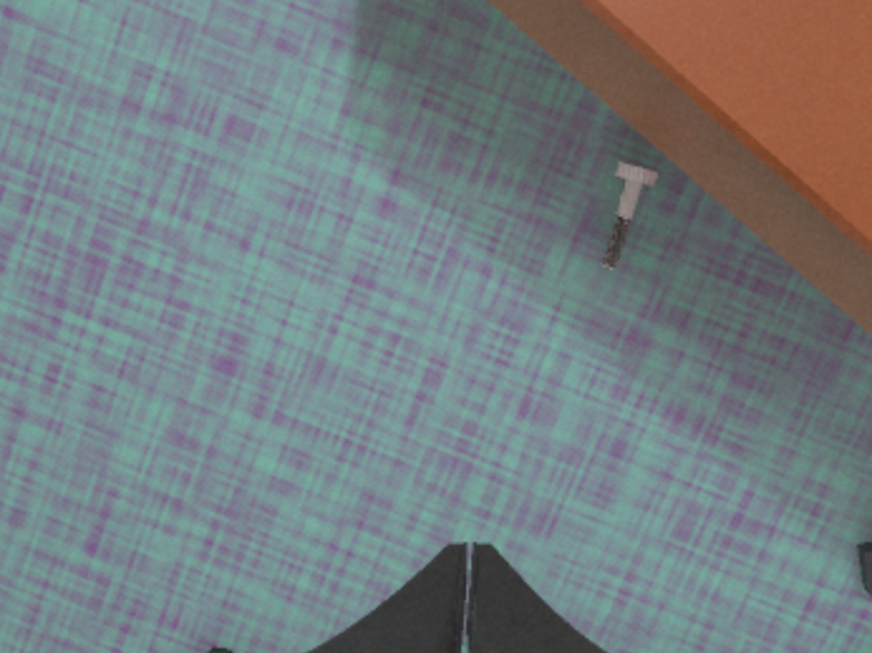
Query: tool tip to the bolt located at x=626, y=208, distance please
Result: 3.4 in.
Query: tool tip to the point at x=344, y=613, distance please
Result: 3.0 in.
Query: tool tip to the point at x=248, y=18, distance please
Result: 5.4 in.
